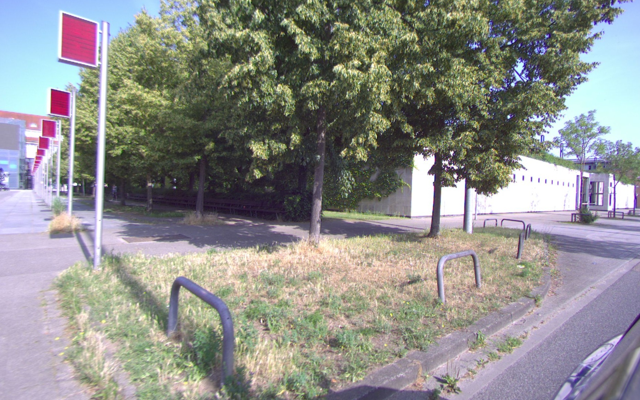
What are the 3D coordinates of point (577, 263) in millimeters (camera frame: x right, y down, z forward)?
(5951, 1409, 7878)

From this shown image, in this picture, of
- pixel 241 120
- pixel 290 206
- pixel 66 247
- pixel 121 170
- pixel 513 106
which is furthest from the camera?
pixel 121 170

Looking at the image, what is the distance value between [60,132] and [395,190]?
17.8 m

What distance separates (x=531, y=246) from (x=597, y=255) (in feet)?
6.12

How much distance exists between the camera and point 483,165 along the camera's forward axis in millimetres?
8823

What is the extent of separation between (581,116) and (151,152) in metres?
26.1

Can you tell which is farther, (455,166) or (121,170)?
(121,170)

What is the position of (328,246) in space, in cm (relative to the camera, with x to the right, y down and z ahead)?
(19, 101, 773)

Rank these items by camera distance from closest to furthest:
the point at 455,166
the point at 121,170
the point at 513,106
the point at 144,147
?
the point at 513,106 < the point at 455,166 < the point at 144,147 < the point at 121,170

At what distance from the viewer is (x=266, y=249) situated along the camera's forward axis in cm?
764

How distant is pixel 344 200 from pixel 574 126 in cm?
1679

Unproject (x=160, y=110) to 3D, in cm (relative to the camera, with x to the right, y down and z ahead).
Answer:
(-478, -256, 1008)

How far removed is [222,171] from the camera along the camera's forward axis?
13132mm

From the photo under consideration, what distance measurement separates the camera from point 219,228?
11.5 metres

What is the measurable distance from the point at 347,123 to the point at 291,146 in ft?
3.73

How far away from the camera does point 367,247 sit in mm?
8256

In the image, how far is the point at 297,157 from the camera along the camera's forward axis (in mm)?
7229

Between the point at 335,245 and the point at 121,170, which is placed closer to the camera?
the point at 335,245

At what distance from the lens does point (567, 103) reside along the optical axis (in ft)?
30.5

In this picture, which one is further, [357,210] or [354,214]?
[357,210]

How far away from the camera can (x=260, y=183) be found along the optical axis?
774 inches

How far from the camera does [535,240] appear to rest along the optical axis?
10.5m

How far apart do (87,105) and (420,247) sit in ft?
51.6
